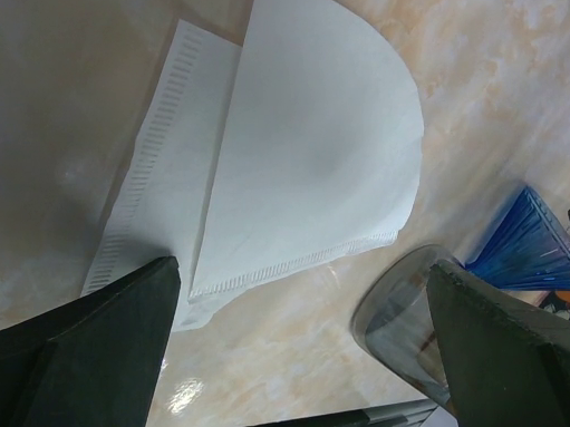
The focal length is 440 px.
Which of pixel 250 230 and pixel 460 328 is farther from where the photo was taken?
pixel 250 230

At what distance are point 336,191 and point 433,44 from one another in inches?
2.70

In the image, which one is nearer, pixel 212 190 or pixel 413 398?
pixel 212 190

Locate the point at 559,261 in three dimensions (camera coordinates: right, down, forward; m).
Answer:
(0.199, 0.035, 0.309)

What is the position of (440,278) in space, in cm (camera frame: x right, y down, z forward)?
(4.7, 2.0, 13.2)

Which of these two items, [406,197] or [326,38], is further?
[406,197]

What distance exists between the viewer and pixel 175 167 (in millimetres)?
129

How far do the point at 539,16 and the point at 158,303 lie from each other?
213 millimetres

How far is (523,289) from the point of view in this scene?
349 millimetres

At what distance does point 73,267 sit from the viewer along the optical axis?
128 mm

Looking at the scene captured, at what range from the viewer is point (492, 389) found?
9.5cm

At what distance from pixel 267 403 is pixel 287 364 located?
0.127 ft

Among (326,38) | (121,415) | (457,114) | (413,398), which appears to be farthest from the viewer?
(413,398)

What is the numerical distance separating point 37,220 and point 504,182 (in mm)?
301

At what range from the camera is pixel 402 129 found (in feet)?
0.602

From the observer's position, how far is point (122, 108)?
0.108m

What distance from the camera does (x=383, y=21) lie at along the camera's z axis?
0.472 feet

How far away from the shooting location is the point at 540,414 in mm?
76

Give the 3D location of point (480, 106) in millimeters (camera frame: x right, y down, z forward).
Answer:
(100, -55, 220)

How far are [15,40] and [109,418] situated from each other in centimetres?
8.4

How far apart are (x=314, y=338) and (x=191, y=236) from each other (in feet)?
0.480

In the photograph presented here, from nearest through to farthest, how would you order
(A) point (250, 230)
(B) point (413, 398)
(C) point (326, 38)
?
1. (C) point (326, 38)
2. (A) point (250, 230)
3. (B) point (413, 398)

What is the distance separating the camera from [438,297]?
0.133 m
